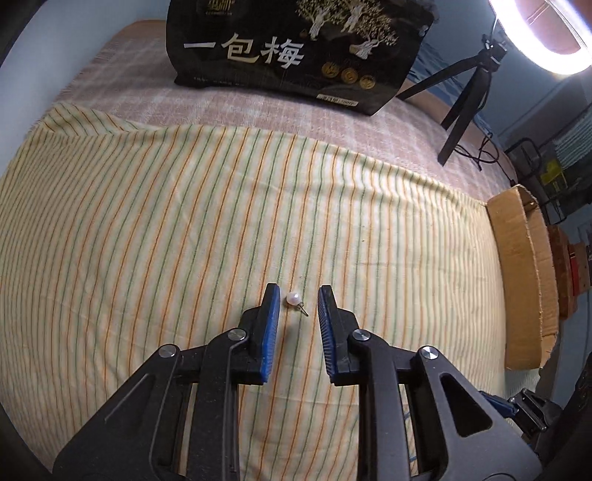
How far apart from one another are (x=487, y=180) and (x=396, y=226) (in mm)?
295

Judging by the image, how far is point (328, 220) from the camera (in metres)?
0.17

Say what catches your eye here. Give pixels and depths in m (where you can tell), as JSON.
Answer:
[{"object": "black tripod", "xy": [466, 92]}, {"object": "cardboard box", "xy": [522, 273]}, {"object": "ring light", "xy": [544, 33]}, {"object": "striped cloth", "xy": [184, 221], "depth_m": 0.136}, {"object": "small pearl stud earring", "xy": [293, 298], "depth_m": 0.139}, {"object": "black snack bag", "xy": [296, 51], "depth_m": 0.161}]

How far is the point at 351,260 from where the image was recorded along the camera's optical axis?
162 mm

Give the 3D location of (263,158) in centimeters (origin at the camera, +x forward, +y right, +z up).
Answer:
(16.8, -2.6, 5.8)

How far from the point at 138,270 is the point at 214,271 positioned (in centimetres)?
5.1

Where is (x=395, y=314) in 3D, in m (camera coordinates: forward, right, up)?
(0.156, 0.076, -0.062)

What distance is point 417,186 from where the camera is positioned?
8.29 inches

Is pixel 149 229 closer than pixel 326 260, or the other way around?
pixel 149 229

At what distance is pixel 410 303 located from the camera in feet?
0.53

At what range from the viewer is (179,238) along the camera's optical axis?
132 mm

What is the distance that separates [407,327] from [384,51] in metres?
0.25

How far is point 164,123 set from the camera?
0.509ft

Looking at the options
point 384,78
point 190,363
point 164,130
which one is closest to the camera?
point 190,363

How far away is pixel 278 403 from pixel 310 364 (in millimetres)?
34

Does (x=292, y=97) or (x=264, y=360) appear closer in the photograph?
(x=264, y=360)

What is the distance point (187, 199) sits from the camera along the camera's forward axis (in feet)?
0.46

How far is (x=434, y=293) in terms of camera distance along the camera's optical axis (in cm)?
17.5
